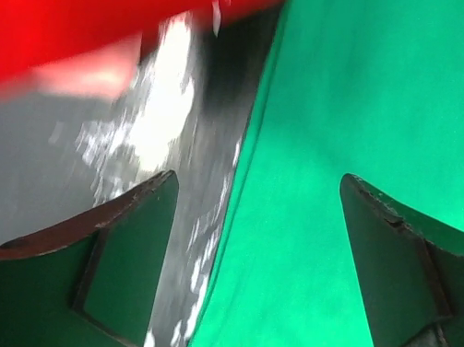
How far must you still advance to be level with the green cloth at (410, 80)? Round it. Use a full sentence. Depth-wise, along the approach, the green cloth at (410, 80) lies in front of the fingers by 0.04 metres.
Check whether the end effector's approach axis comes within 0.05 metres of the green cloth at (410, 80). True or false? false
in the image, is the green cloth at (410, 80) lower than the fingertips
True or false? False.
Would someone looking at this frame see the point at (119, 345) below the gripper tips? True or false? True.
